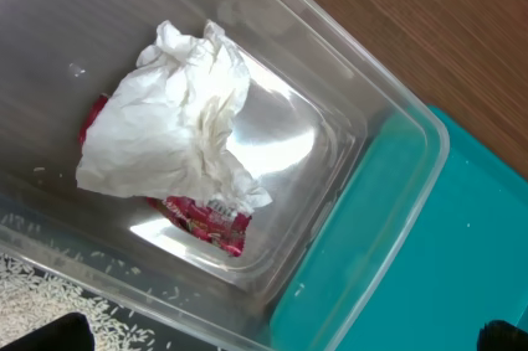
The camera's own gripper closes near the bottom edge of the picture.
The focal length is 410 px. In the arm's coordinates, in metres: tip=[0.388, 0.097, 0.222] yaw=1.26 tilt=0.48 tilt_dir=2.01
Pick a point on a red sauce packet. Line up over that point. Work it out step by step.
Red sauce packet: at (209, 222)
Spot straight below the gripper: (187, 207)
Error right in the image ≈ 0.014 m
Error up in the image ≈ -0.011 m
Image right, in the arm's axes = (cos(yaw), sin(yaw)) = (cos(1.26), sin(1.26)) = (0.306, 0.952)
Image up, in the arm's axes = (-sin(yaw), cos(yaw)) = (-0.952, 0.306)
Move = error right × image right + error up × image up = 0.014 × (0.306, 0.952) + (-0.011) × (-0.952, 0.306) = (0.015, 0.010) m
Target = tip + move = (0.388, 0.097) + (0.015, 0.010) = (0.403, 0.107) m
Length of the move = √(0.015² + 0.010²) = 0.018 m
Lined up before the move (within 0.02 m)? 0.018 < 0.02, so yes
